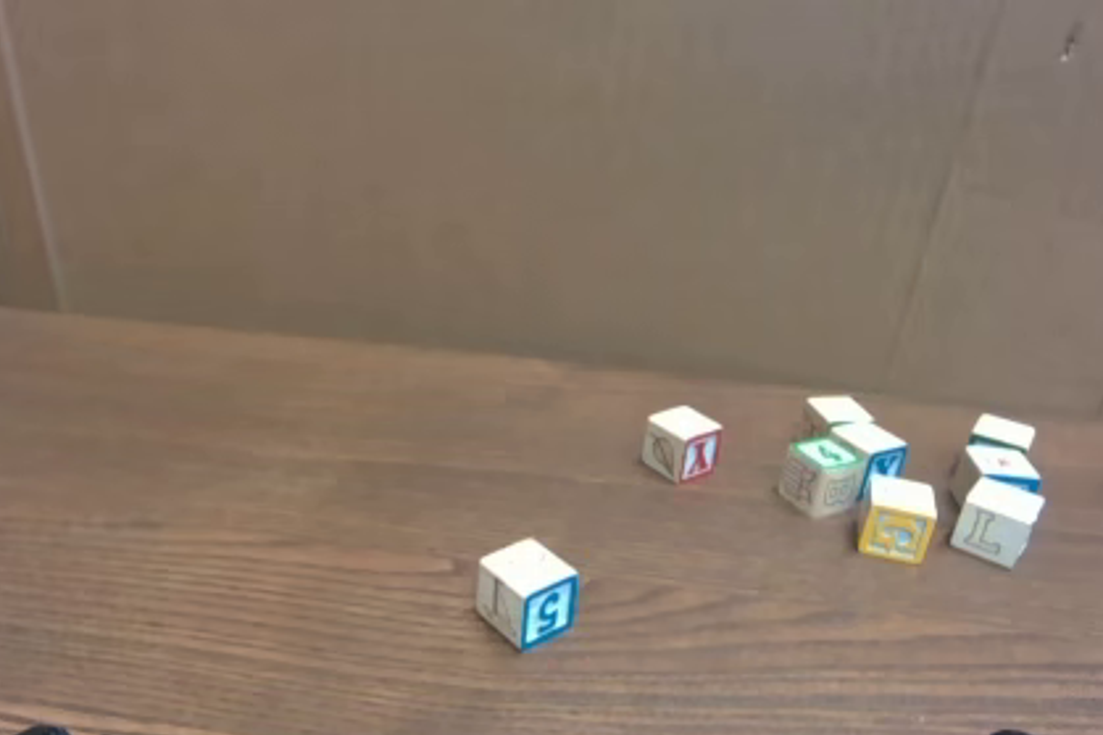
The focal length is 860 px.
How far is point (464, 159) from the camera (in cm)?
57.5
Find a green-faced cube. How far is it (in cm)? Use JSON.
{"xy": [825, 470], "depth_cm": 44.2}
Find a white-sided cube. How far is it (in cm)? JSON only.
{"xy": [525, 580], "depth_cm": 34.8}
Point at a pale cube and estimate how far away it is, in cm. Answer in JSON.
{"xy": [683, 435], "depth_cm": 46.7}
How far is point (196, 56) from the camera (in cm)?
57.9
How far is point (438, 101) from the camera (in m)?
0.56
